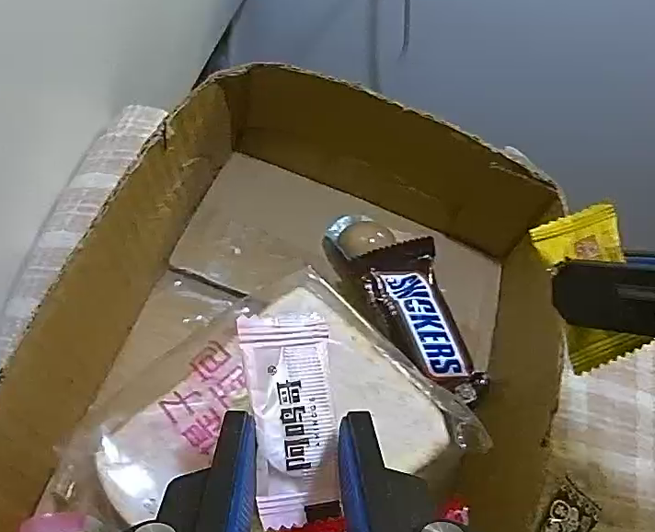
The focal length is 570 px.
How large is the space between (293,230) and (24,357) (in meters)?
0.143

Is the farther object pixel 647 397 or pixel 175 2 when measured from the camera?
pixel 175 2

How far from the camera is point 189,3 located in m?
0.399

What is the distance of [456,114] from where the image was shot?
0.728 meters

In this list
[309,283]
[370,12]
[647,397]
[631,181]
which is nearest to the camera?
[309,283]

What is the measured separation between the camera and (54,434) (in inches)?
7.21

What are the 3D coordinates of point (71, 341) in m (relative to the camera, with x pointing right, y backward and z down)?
(-0.089, -0.182, 0.026)

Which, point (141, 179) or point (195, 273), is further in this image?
point (195, 273)

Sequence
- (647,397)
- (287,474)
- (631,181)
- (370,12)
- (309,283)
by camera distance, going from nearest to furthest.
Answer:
1. (287,474)
2. (309,283)
3. (647,397)
4. (370,12)
5. (631,181)

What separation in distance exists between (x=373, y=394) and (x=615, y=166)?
70.2 centimetres

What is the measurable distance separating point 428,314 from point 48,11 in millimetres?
207

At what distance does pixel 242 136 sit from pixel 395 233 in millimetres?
91

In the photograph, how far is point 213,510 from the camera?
8.2 cm

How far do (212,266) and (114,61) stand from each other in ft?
0.487

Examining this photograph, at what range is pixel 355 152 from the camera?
272mm

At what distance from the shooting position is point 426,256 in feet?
0.830

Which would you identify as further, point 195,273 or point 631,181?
point 631,181

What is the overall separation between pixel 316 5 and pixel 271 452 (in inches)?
24.70

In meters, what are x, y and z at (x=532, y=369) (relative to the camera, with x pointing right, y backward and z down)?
(0.081, -0.212, 0.040)

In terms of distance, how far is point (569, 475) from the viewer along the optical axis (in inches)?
9.37

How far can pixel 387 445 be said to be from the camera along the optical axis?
0.575ft

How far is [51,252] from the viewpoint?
24.6 cm

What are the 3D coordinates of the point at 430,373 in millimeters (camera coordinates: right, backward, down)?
(42, -224, 43)
